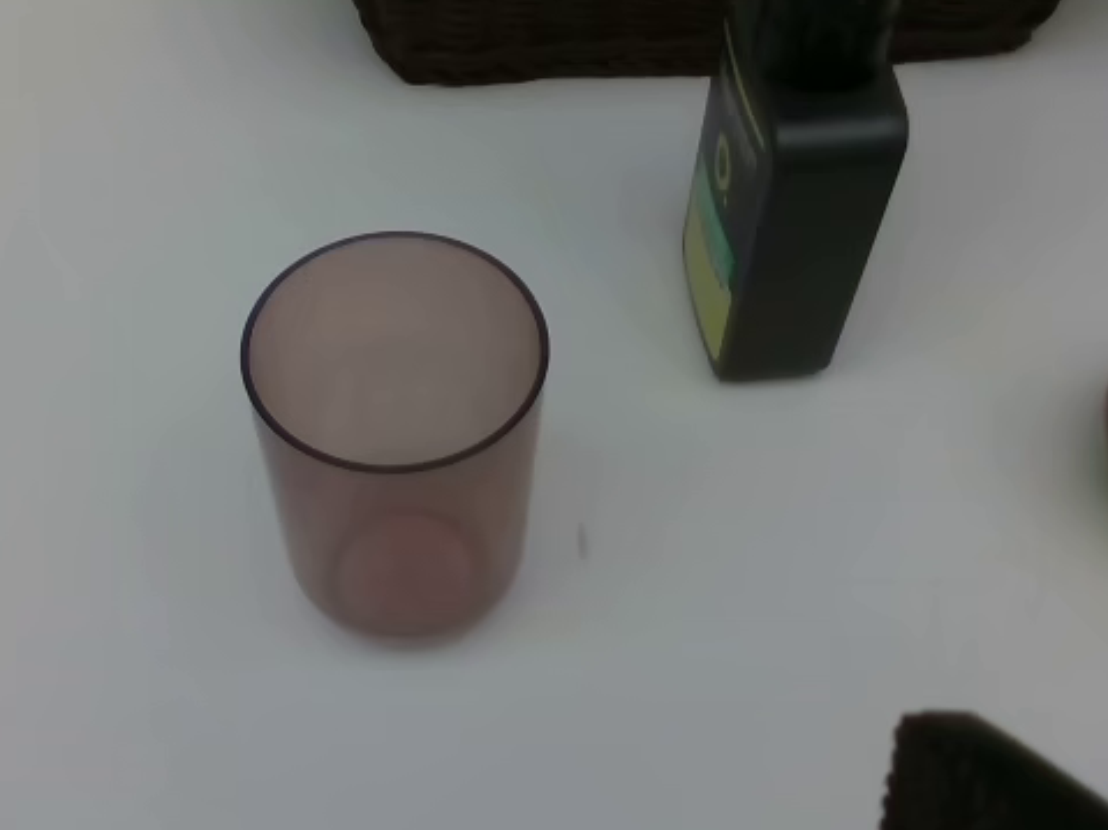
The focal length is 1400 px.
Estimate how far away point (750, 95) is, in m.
0.367
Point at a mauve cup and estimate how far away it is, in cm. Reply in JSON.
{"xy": [394, 347], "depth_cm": 36.3}
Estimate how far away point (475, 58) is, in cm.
50.8
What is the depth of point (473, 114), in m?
0.514
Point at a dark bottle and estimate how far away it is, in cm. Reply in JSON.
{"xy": [806, 132], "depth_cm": 35.6}
